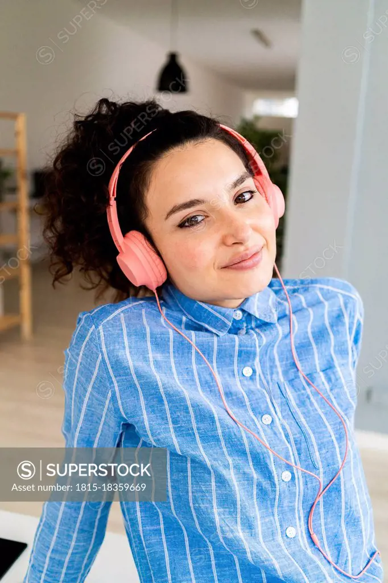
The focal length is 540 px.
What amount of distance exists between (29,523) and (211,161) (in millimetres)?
850

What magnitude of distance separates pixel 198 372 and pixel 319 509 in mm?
282

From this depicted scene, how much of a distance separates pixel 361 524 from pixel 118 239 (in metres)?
0.60

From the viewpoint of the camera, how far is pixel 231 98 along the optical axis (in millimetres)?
13516

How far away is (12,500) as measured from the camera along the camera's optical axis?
7.63 ft

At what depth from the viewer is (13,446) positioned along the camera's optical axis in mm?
2566

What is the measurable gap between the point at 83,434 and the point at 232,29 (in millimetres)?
7591

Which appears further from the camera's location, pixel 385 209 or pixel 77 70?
pixel 77 70

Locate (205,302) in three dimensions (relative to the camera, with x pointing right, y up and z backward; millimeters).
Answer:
(18, -17, -886)

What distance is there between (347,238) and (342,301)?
1496 mm

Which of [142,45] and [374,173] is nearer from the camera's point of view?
[374,173]

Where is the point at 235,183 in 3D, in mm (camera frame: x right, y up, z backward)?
(64, 166, -828)

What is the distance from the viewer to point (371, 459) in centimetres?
259

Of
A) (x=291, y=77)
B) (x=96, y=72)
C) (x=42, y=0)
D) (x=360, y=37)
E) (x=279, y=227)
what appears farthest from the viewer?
(x=291, y=77)

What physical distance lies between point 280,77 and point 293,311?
11.8 m

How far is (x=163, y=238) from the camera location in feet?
2.77

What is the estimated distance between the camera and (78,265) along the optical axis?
40.7 inches

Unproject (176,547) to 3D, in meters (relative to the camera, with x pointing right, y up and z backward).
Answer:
(-0.03, -0.40, -0.83)

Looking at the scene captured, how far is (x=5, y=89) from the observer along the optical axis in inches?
228

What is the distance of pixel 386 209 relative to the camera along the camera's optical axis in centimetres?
238

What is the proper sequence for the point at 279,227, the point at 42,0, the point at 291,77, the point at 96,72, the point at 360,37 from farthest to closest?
the point at 291,77 → the point at 96,72 → the point at 42,0 → the point at 279,227 → the point at 360,37

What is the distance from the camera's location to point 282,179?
16.4 feet

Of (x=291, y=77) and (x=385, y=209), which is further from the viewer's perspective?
(x=291, y=77)
